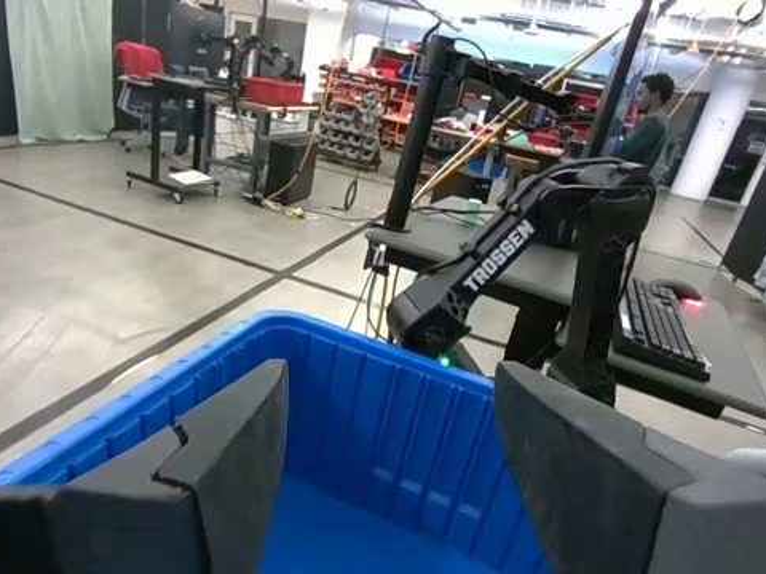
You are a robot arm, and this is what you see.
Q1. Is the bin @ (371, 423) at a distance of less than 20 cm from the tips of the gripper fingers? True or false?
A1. false

